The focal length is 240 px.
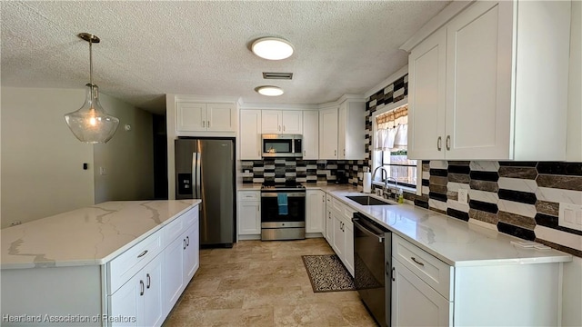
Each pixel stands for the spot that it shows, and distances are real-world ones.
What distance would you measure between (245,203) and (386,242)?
8.54 feet

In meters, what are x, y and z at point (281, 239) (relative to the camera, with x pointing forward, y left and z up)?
(3.90, 0.16, -1.25)

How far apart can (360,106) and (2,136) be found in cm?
502

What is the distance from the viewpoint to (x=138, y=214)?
2.04 metres

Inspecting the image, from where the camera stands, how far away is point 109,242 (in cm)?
136

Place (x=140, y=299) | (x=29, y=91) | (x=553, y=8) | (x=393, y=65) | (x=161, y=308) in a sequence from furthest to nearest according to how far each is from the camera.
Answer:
(x=29, y=91), (x=393, y=65), (x=161, y=308), (x=140, y=299), (x=553, y=8)

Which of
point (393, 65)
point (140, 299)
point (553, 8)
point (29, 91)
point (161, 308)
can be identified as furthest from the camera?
point (29, 91)

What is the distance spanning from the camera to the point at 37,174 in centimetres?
329

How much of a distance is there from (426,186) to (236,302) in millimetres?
2106

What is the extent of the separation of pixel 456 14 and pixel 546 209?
1.21 m

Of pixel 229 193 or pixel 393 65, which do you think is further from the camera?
pixel 229 193

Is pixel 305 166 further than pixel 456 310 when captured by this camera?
Yes

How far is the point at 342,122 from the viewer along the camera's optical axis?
380 centimetres

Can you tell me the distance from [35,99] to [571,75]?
5.31 metres

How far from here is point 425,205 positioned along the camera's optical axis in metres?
2.26

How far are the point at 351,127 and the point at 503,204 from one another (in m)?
2.37

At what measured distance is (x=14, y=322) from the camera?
1168 millimetres

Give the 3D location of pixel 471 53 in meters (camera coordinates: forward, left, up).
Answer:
(1.33, -1.01, 0.62)

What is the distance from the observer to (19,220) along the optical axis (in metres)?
3.28

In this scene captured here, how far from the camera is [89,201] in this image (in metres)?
3.42

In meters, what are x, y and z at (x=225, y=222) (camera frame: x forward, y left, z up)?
(3.62, 1.01, -0.91)

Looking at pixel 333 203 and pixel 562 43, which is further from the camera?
pixel 333 203

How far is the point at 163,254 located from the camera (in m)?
1.87
